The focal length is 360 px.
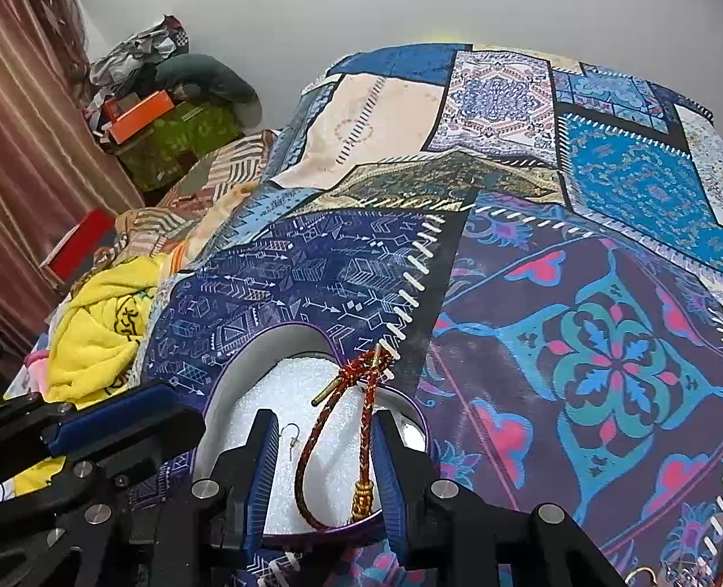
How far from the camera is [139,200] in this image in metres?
1.517

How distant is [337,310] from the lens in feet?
0.638

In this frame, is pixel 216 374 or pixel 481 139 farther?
pixel 481 139

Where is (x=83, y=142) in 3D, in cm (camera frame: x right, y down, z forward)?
(-129.3, -78.8, 123.5)

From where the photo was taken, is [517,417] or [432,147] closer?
[517,417]

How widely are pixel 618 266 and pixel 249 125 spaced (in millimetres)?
1768

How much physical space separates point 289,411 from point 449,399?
0.235 ft

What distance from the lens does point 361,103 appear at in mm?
490

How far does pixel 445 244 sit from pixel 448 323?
0.162 ft

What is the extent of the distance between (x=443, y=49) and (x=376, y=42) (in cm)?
75.8

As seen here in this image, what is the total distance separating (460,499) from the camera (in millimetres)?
70

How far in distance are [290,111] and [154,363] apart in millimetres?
1534

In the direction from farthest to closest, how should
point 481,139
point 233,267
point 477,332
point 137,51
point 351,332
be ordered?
point 137,51
point 481,139
point 233,267
point 351,332
point 477,332

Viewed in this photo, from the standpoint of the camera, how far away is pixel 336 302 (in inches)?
7.71

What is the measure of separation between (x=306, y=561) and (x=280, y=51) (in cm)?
161.7

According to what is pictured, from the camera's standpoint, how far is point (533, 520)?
62mm

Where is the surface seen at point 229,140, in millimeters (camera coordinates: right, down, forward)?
(-592, -734, 1494)

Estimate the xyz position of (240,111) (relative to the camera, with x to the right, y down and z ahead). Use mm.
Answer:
(-558, -905, 1525)

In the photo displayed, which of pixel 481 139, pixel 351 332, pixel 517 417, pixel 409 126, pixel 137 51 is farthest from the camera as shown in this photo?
pixel 137 51

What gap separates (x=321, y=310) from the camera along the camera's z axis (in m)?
0.196

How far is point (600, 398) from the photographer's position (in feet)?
0.411

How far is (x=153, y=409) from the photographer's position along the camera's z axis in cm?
11.9

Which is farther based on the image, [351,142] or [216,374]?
[351,142]
